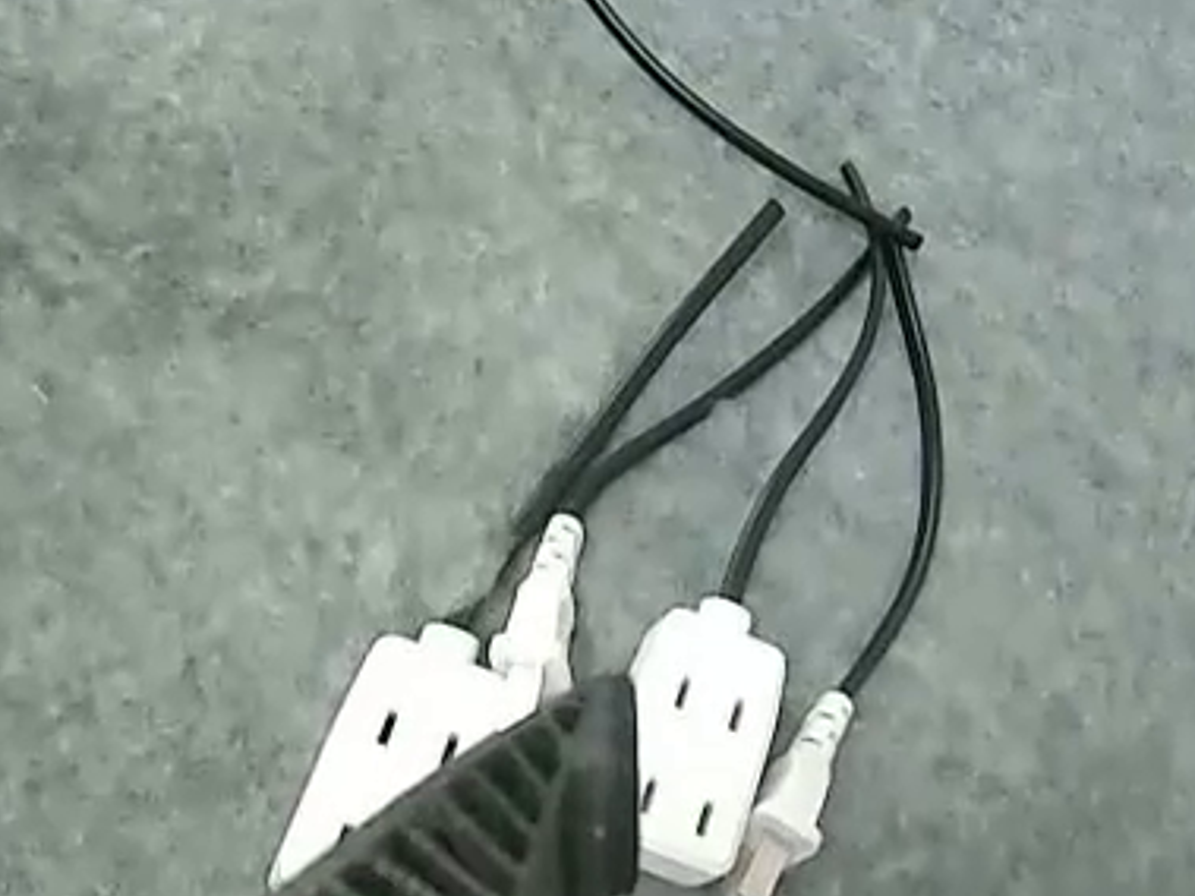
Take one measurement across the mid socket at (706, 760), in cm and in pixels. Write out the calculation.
Real span ≈ 5.8 cm
Opposite edges: (706, 597), (706, 884)
Span in the image = 884 - 597 = 287 px
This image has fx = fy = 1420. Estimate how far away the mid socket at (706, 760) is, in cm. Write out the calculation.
Depth = focal length * real span / span in the image = 1420 * 5.8 / 287 = 28.7 cm
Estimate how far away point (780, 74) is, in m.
0.362
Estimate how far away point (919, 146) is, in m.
0.370
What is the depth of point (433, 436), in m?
0.296
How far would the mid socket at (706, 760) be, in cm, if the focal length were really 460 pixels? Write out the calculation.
Depth = focal length * real span / span in the image = 460 * 5.8 / 287 = 9.3 cm
